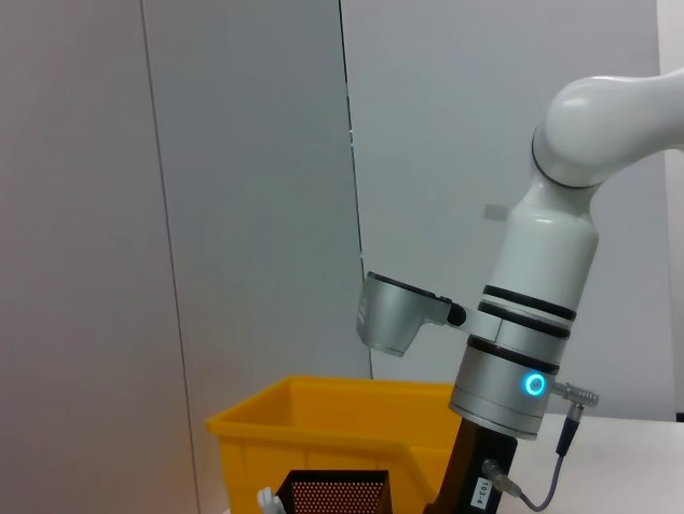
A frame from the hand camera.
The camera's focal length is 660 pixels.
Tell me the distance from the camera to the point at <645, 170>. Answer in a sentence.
The camera sees the point at <645, 170> at a depth of 81.9 centimetres.
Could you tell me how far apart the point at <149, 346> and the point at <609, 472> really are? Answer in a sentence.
The estimated distance from the point at <609, 472> to the point at <149, 346> is 46.9 centimetres.
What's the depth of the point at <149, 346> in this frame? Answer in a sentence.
From the viewpoint of this photo, the point at <149, 346> is 57.4 centimetres away.
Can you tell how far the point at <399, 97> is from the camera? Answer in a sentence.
The point at <399, 97> sits 91.9 centimetres from the camera.
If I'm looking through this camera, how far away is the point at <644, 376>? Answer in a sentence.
Looking through the camera, the point at <644, 376> is about 84.8 centimetres away.
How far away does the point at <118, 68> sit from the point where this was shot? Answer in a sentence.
The point at <118, 68> appears at a camera distance of 55.6 centimetres.
